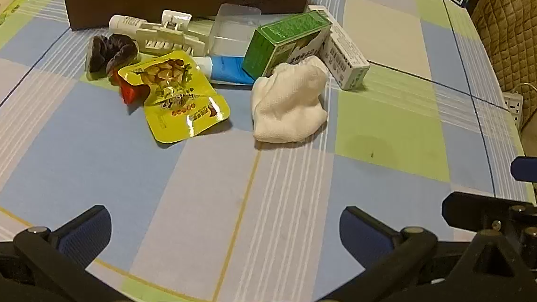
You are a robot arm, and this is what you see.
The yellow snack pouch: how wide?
Approx. 2.9 in
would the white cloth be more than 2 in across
Yes
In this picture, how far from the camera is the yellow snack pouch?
Approx. 13.8 in
